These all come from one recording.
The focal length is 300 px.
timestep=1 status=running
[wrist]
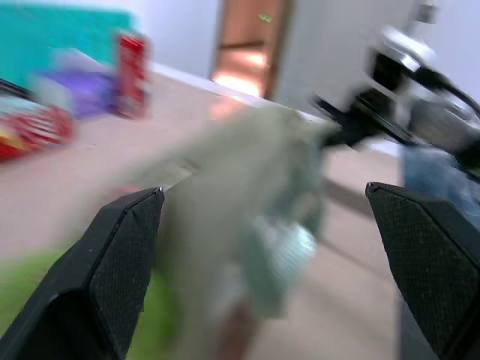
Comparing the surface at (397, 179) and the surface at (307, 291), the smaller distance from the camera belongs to the surface at (307, 291).
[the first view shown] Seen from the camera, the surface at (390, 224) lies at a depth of nine centimetres.
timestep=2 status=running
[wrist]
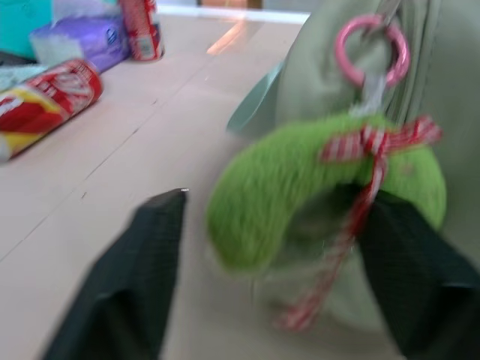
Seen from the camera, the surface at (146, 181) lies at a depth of twenty-six centimetres.
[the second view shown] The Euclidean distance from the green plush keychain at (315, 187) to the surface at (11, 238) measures twenty-four centimetres.
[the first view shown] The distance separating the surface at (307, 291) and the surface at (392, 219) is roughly twenty-two centimetres.
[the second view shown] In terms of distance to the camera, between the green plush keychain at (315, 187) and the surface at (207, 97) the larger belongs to the surface at (207, 97).
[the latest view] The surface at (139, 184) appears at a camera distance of twenty-six centimetres.
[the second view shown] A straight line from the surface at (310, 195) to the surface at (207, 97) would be thirty-two centimetres long.
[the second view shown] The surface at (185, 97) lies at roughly thirty-eight centimetres from the camera.
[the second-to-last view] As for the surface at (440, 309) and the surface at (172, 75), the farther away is the surface at (172, 75).
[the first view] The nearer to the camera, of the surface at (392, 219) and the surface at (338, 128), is the surface at (392, 219).
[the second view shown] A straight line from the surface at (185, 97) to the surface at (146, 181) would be sixteen centimetres long.
